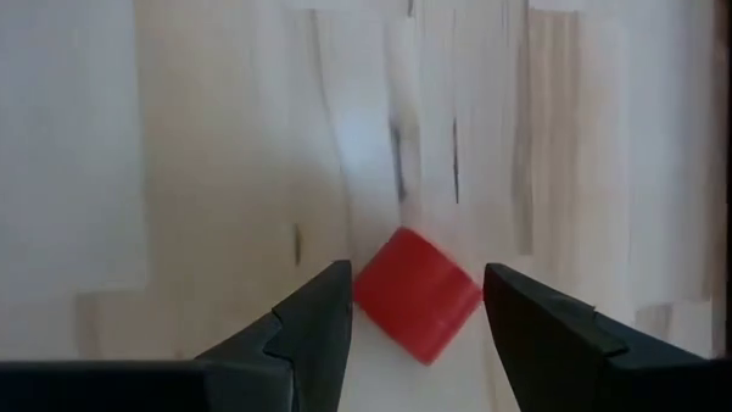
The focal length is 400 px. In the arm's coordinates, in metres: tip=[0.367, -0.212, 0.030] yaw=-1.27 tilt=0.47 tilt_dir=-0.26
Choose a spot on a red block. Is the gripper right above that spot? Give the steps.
Red block: pixel (414, 293)
Spot straight below the gripper: (408, 271)
Error right in the image ≈ 0.002 m
Error up in the image ≈ -0.006 m
Image right, in the arm's axes = (cos(yaw), sin(yaw)) = (cos(-1.27), sin(-1.27)) = (0.296, -0.955)
Image up, in the arm's axes = (-sin(yaw), cos(yaw)) = (0.955, 0.296)
Move = error right × image right + error up × image up = 0.002 × (0.296, -0.955) + (-0.006) × (0.955, 0.296) = (-0.005, -0.004) m
Goal = tip + move = (0.367, -0.212) + (-0.005, -0.004) = (0.362, -0.216) m
Distance to move = √((-0.005)² + (-0.004)²) = 0.006 m
Lined up (within 0.02 m)? 0.006 < 0.02, so yes
